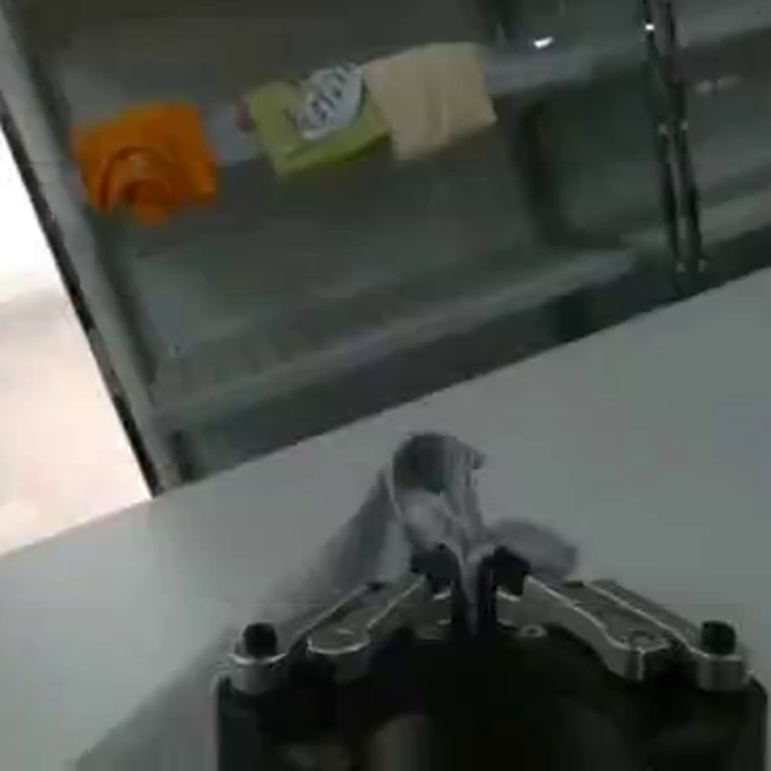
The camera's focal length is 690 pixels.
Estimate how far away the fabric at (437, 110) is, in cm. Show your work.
Physical size ~ 15.7 cm
Opposite edges: (418, 49), (448, 145)
Size in the image = sqrt((448 - 418)**2 + (145 - 49)**2) = 101 px
Depth = focal length * physical size / size in the image = 690 * 15.7 / 101 = 107.3 cm
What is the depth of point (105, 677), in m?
0.367
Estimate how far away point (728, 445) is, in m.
0.427
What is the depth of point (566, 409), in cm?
54.2
